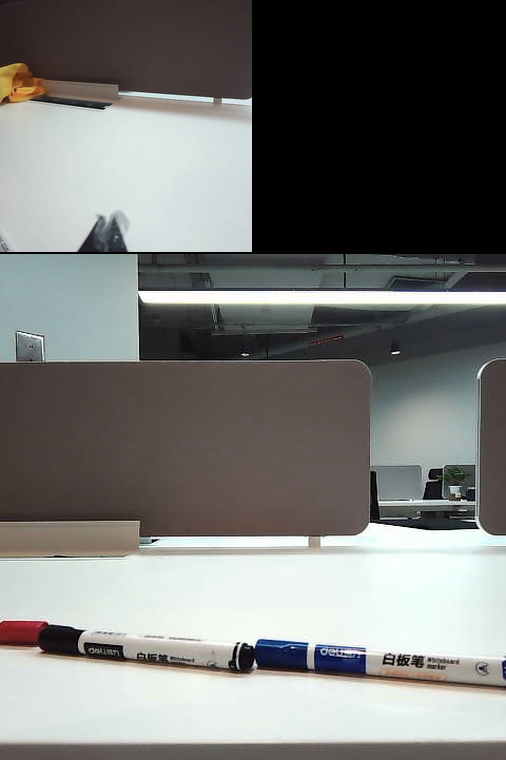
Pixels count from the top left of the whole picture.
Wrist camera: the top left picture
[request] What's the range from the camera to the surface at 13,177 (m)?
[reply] Approx. 0.479 metres.
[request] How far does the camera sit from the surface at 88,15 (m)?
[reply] Approx. 0.764 metres.
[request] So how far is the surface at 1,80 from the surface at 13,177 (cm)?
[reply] Approx. 56.1 centimetres.
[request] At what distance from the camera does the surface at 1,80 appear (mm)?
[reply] Approx. 907 millimetres.
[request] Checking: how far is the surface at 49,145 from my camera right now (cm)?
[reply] Approx. 58.6 centimetres.
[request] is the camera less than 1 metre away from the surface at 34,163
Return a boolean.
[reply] True
